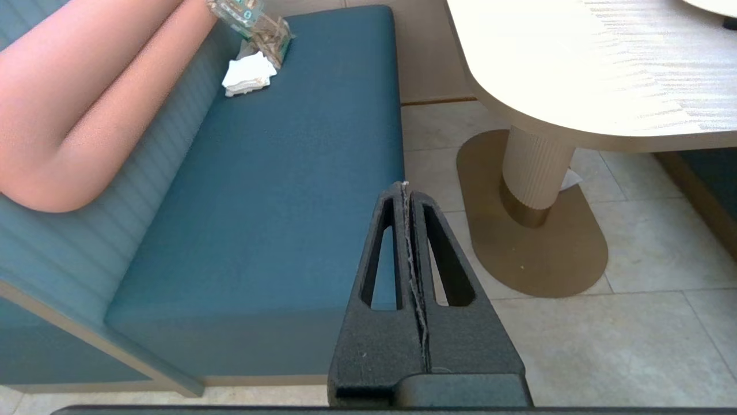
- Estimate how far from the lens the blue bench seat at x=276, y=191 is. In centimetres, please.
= 75.3
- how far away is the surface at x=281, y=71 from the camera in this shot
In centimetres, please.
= 107.4
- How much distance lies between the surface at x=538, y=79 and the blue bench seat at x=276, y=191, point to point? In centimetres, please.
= 51.7
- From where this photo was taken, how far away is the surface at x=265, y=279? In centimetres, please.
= 61.6
